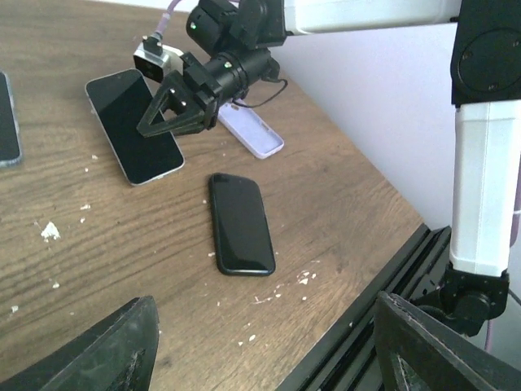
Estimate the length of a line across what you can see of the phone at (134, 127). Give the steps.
True size ≈ 15.3 cm
Opposite edges: (108, 75), (160, 178)
Apparent size = √((160 - 108)² + (178 - 75)²) = 115 px
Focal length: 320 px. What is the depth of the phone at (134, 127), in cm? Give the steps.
Depth = focal length · true size / apparent size = 320 · 15.3 / 115 = 42.6 cm
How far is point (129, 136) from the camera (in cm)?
39.4
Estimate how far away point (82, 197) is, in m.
0.349
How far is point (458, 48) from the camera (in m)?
0.281
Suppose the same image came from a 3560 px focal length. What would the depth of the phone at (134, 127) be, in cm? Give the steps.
Depth = focal length · true size / apparent size = 3560 · 15.3 / 115 = 473.6 cm
